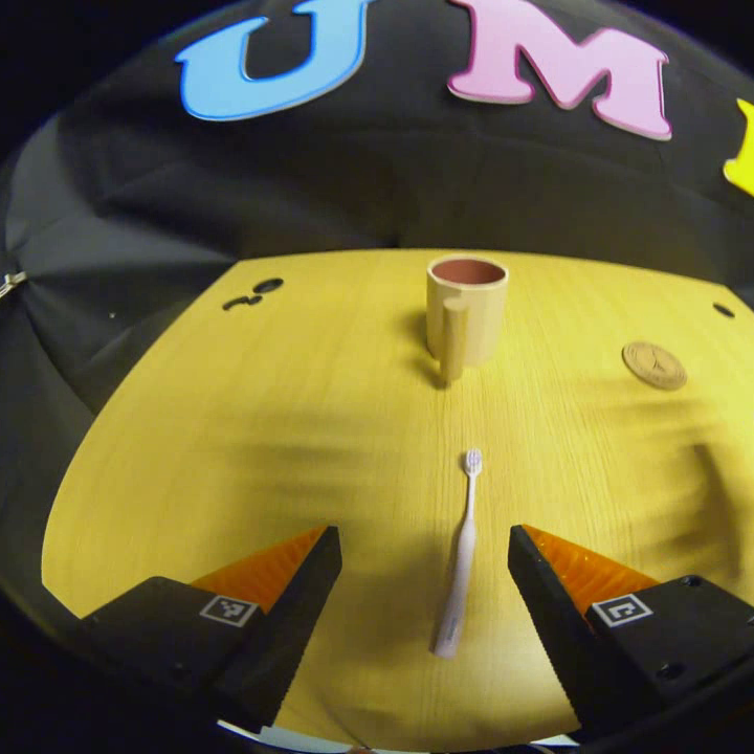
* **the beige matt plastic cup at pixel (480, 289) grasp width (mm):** 70
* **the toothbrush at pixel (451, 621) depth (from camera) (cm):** 16.0
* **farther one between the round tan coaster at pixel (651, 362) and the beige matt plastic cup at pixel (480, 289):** round tan coaster
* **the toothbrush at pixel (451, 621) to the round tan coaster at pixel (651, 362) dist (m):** 0.370
